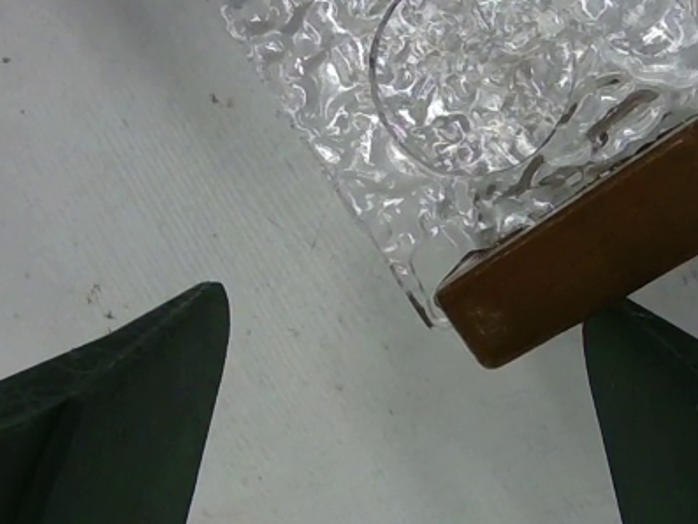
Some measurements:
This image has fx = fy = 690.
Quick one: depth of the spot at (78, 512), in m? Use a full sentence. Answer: The distance between the lens and the spot at (78, 512) is 0.089 m.
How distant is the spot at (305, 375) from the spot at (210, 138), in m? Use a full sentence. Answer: The spot at (210, 138) and the spot at (305, 375) sit about 0.090 m from each other.
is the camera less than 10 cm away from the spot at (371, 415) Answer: Nope.
